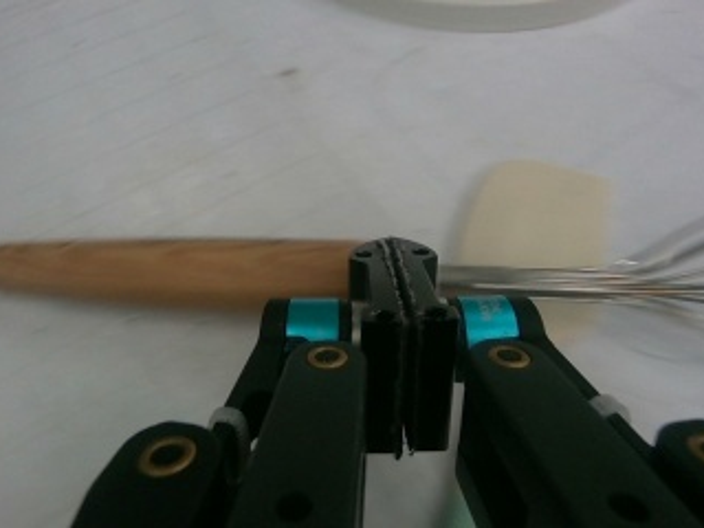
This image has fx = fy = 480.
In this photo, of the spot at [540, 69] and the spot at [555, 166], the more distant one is the spot at [540, 69].
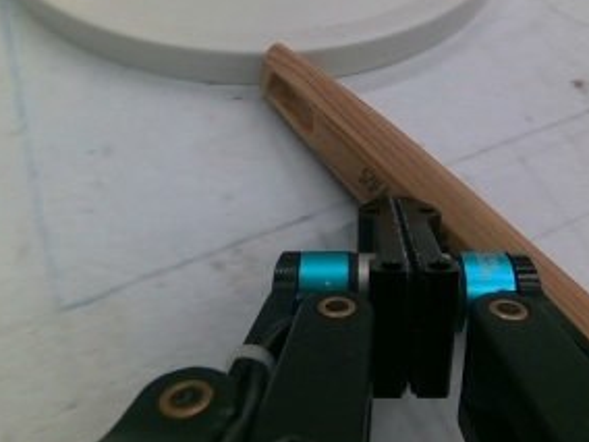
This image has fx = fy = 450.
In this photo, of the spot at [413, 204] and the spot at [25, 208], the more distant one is the spot at [25, 208].
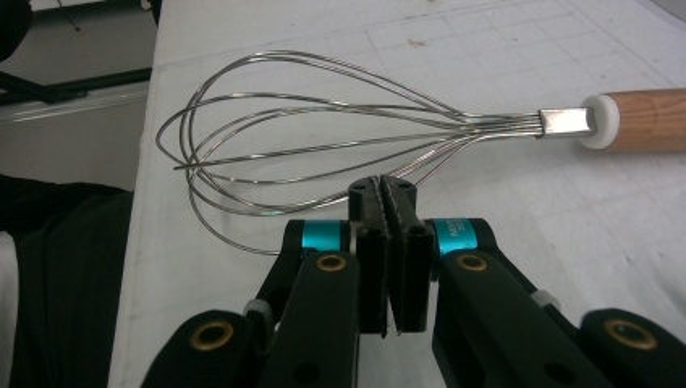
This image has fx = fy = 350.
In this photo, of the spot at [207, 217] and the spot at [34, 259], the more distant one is the spot at [34, 259].
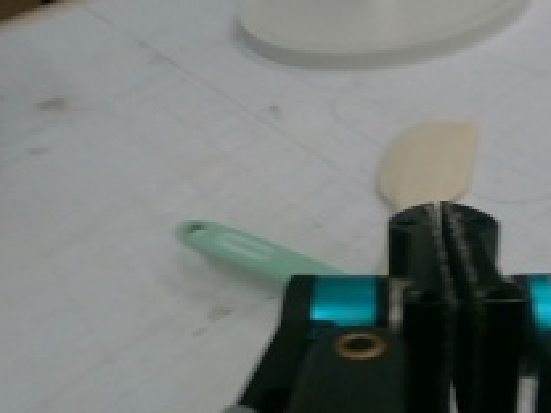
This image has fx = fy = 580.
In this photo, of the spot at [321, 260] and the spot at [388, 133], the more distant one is the spot at [388, 133].
